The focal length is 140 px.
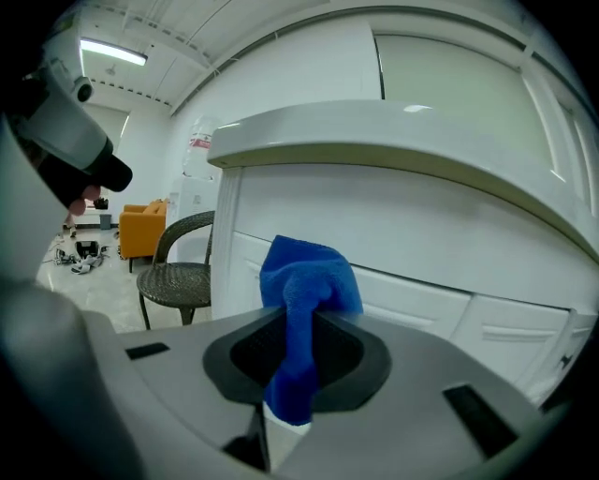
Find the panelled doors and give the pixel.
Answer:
(440, 306)

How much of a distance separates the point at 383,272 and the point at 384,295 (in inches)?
0.90

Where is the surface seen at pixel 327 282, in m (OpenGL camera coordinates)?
(0.020, -0.034, -0.101)

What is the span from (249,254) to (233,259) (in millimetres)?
35

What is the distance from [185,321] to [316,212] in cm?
48.7

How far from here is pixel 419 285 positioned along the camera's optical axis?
0.101m

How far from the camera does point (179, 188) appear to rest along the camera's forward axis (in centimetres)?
71.9

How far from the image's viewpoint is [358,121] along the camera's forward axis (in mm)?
85

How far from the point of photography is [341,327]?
0.071 metres

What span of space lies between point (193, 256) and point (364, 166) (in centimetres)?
107.9

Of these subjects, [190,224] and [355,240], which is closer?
[355,240]

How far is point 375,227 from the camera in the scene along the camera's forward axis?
0.380 feet

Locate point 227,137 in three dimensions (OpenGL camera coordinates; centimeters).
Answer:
(-8.8, 12.3, -14.1)

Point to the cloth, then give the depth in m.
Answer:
[307, 285], 0.100 m

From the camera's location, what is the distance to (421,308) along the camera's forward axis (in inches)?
3.91

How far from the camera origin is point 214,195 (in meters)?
0.920

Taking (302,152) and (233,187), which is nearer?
(302,152)

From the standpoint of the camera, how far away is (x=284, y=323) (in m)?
0.092

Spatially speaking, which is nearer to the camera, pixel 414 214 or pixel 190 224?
pixel 414 214
